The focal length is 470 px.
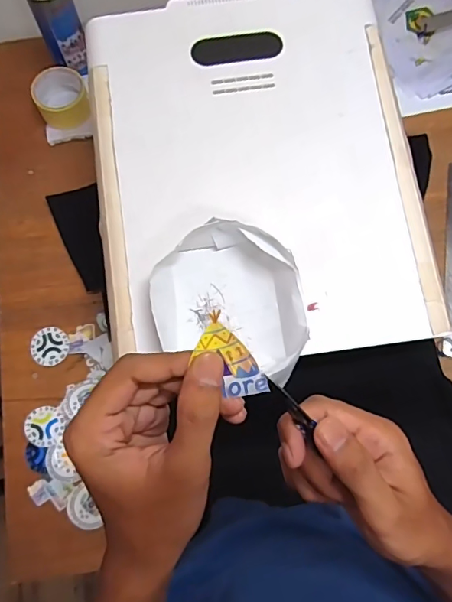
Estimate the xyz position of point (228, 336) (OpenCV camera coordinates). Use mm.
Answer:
(1, 18, 240)

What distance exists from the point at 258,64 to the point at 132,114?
0.182 m

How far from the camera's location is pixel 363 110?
2.038 feet

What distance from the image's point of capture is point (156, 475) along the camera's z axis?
9.29 inches

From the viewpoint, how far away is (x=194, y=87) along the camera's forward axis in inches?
24.65

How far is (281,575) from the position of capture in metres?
0.375

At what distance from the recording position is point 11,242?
2.442 feet

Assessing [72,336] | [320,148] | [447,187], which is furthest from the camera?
[447,187]

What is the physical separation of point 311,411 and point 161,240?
1.165 ft

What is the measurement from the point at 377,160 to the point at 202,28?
29.8 centimetres

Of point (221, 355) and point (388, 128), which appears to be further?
point (388, 128)

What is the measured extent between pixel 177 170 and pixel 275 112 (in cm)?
15.4

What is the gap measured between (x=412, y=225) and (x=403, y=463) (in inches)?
15.14

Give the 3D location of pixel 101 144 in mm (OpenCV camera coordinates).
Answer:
(-162, -203, 613)

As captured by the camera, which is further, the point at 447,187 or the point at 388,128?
the point at 447,187

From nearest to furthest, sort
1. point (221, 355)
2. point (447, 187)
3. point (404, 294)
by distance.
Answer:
1. point (221, 355)
2. point (404, 294)
3. point (447, 187)

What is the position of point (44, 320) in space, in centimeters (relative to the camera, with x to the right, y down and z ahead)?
(-28.0, 3.1, 71.6)

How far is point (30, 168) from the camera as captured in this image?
2.589ft

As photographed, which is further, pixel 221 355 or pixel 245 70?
pixel 245 70

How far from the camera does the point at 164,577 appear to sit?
0.251 meters

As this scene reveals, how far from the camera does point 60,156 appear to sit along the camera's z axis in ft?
2.591

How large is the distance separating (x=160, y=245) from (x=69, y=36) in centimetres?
43.7

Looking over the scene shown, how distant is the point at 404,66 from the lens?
2.736 feet
